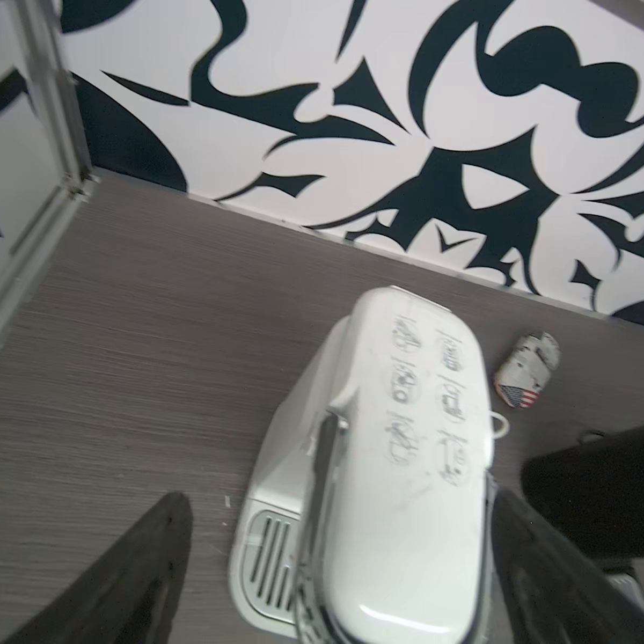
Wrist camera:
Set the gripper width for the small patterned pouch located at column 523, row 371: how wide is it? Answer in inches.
2.7

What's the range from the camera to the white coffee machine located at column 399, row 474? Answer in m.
0.174

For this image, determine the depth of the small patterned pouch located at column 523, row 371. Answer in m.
0.530

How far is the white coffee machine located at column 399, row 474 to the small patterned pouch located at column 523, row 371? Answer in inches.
17.1

